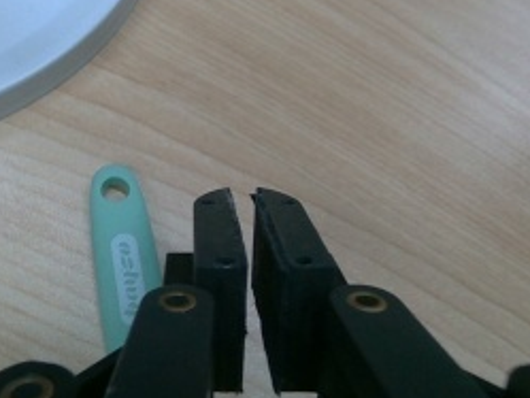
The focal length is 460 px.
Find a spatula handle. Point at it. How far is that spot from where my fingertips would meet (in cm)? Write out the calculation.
Where the fingertips would meet: at (239, 233), depth ~ 11.2 cm
Spatula handle: at (122, 252), depth ~ 12.5 cm
Ahead = object depth - fingertip depth = 12.5 - 11.2 = 1.3 cm
Right of the fingertips ~ -3.1 cm
Down from the fingertips ~ 0.6 cm
Straight-line distance = sqrt(ahead**2 + right**2 + down**2) = sqrt(1.3**2 + (-3.1)**2 + 0.6**2) = 3.4 cm
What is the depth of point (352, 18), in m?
0.18
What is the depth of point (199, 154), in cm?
14.6
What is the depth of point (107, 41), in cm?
15.4
